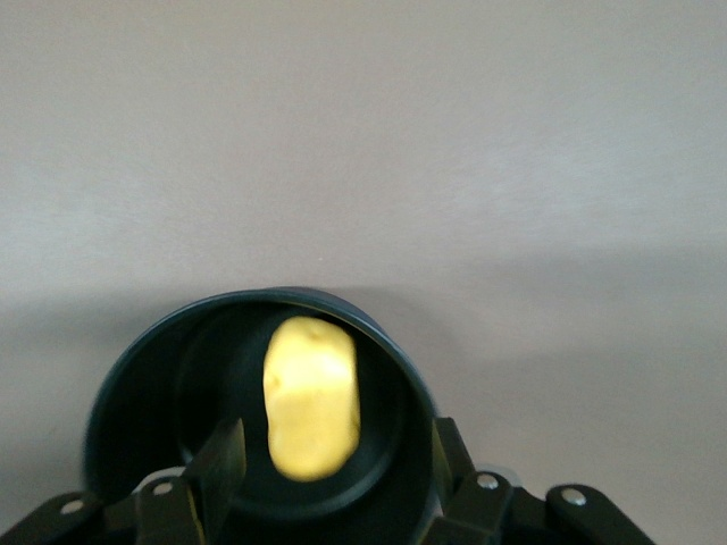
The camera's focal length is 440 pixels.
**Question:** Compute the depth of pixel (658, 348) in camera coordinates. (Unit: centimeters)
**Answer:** 29.6

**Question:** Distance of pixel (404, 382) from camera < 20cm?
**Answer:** No.

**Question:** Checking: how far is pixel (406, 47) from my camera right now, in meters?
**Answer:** 0.278

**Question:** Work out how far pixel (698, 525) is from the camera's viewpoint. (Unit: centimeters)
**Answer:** 30.5

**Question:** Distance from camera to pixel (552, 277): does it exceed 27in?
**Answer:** No.

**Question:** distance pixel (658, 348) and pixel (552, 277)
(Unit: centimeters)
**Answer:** 8.9

